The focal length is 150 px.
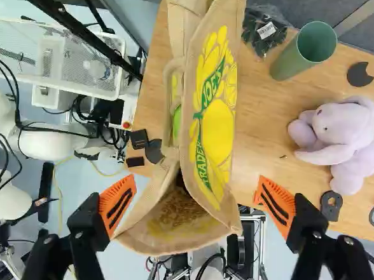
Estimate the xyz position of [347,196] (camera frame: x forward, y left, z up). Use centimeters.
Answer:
(49.0, -57.1, -20.1)

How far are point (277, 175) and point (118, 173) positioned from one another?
1.28 m

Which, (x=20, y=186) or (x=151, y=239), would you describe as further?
(x=20, y=186)

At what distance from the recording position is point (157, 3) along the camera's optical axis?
630 mm

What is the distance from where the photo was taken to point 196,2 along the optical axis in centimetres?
24.6

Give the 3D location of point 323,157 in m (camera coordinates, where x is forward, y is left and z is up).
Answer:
(0.374, -0.358, -0.047)

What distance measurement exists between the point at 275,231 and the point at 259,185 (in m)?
1.42

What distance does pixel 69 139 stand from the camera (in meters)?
0.54

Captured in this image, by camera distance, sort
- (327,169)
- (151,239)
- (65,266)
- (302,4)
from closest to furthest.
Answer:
1. (65,266)
2. (151,239)
3. (302,4)
4. (327,169)

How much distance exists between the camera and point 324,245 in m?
0.09

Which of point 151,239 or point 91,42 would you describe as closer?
point 151,239

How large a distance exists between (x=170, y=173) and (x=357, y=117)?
43.2cm

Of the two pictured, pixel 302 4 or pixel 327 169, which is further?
pixel 327 169

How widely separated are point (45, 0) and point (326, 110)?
0.61 metres

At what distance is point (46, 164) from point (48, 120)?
0.40 m

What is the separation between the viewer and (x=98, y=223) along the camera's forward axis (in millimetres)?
115

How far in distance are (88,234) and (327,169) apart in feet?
2.24

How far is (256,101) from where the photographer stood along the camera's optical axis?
508 mm

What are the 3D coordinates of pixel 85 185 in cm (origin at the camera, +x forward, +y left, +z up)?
(142.2, 93.0, -41.6)

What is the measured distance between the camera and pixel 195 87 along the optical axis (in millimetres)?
272

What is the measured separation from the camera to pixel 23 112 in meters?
1.46

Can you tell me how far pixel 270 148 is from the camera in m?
0.51

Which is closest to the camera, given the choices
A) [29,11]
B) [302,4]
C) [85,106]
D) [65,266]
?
[65,266]
